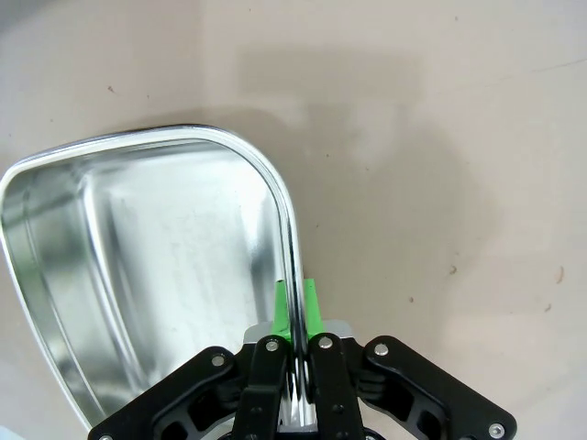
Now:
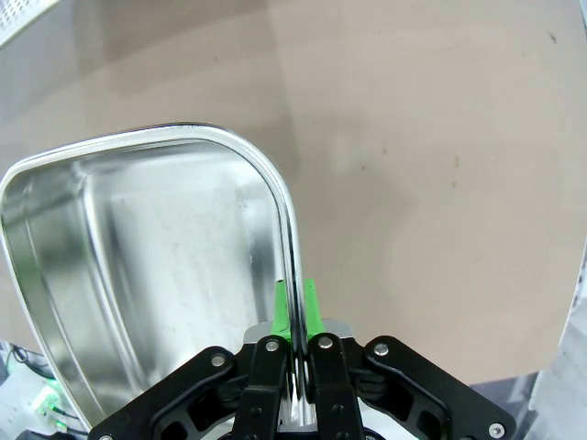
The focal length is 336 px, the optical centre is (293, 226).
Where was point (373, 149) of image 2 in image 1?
[432, 269]
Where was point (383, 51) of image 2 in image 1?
[466, 60]
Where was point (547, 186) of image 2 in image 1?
out of view
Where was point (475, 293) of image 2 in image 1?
[535, 422]
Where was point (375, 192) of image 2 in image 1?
[426, 337]
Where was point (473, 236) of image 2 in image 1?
[554, 368]
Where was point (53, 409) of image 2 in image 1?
out of view
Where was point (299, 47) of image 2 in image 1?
[277, 49]
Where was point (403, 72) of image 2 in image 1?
[502, 109]
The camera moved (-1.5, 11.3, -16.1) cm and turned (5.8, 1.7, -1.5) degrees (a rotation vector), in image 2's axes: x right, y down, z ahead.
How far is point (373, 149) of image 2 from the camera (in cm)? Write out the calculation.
Match in image 1: (432, 269)
Lens distortion: too large to triangulate
Depth by eye: about 31.5 cm
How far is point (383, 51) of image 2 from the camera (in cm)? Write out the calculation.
Match in image 1: (466, 60)
Lens distortion: too large to triangulate
Depth by eye: about 29.1 cm
